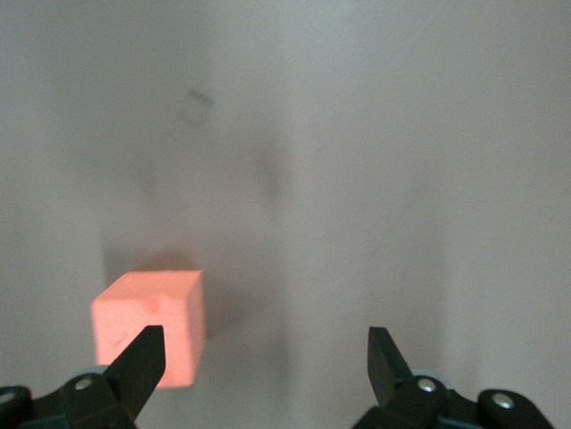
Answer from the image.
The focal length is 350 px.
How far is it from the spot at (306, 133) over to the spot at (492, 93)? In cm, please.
15.4
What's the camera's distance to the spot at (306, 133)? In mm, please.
267
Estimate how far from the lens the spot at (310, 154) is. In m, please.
0.269
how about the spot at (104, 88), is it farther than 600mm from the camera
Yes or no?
No
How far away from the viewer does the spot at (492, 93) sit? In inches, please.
10.8
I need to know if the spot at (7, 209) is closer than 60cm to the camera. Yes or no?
Yes
